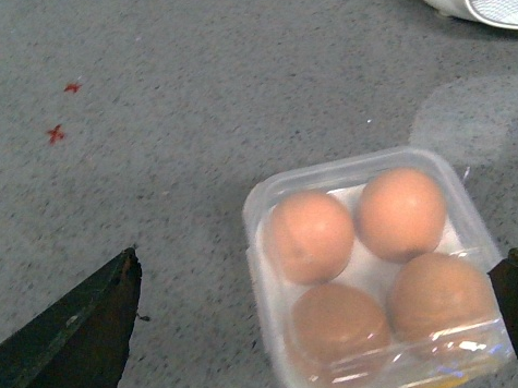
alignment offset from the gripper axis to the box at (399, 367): 3.9 centimeters right, 8.0 centimeters down
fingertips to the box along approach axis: 3.0 centimeters
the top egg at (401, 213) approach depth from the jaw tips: 8.1 centimeters
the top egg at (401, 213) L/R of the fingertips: Right
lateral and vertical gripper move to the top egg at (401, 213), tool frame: 4.7 centimeters right, 4.3 centimeters down
